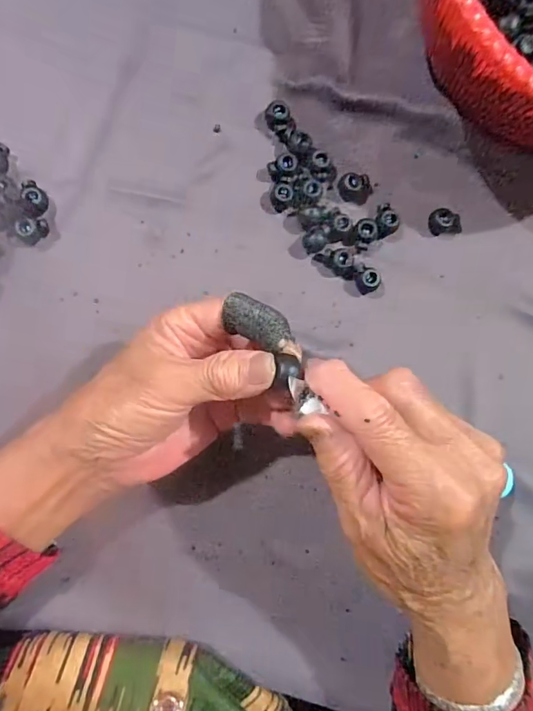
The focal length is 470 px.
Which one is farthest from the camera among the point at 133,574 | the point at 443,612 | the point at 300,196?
the point at 300,196

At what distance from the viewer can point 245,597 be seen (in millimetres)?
288

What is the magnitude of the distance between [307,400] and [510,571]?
0.231m

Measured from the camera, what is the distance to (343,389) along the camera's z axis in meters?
0.189

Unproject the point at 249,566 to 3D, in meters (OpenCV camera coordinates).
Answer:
(-0.011, 0.135, 0.289)

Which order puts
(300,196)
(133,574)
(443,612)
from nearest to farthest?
(443,612) → (133,574) → (300,196)

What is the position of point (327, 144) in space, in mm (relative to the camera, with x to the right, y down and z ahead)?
(39, -137, 319)

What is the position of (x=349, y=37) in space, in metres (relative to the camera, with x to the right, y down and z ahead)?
(0.054, -0.209, 0.327)

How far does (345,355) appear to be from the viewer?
306 millimetres

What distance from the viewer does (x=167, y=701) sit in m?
0.243

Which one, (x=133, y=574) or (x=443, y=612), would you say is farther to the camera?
(x=133, y=574)

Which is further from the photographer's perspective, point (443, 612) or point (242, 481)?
point (242, 481)

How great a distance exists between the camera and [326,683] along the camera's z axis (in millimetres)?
284

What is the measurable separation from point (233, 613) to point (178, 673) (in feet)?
0.157

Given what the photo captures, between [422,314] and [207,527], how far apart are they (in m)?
0.198

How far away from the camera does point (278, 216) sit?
31.2 centimetres

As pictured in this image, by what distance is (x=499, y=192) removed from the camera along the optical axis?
1.079 ft

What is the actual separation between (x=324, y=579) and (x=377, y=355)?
15.0cm

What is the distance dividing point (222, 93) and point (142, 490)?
0.259 metres

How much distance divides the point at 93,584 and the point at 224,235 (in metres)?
0.236

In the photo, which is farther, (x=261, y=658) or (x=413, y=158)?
(x=413, y=158)

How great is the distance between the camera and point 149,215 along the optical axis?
300 mm

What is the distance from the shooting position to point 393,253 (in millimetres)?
321
